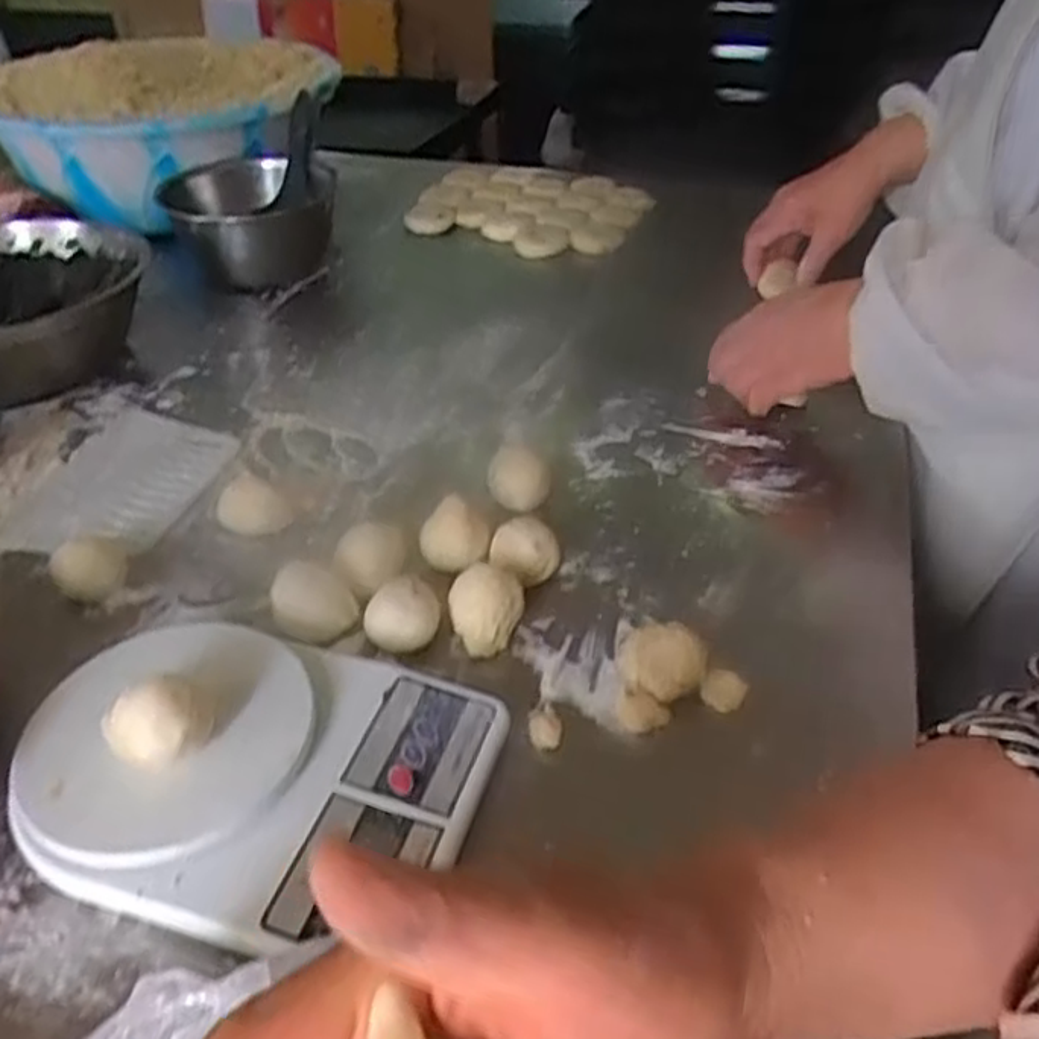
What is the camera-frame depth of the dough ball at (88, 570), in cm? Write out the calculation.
Edges: (48, 570), (128, 570)
True size across the line of sight ≈ 4.8 cm
Size in the image = 128 - 48 = 80 px
Focal length ≈ 930 px
Depth = focal length * true size / size in the image = 930 * 4.8 / 80 = 55.8 cm
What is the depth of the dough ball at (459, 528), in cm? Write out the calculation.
Edges: (479, 512), (429, 564)
True size across the line of sight ≈ 4.5 cm
Size in the image = sqrt((479 - 429)^2 + (564 - 512)^2) = 72 px
Depth = focal length * true size / size in the image = 930 * 4.5 / 72 = 58.1 cm
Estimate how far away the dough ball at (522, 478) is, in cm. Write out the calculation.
Edges: (519, 444), (519, 513)
True size across the line of sight ≈ 4.8 cm
Size in the image = 513 - 444 = 69 px
Depth = focal length * true size / size in the image = 930 * 4.8 / 69 = 64.7 cm
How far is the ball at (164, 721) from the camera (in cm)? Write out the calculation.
Edges: (101, 721), (214, 721)
True size across the line of sight ≈ 5.1 cm
Size in the image = 214 - 101 = 113 px
Depth = focal length * true size / size in the image = 930 * 5.1 / 113 = 42.0 cm
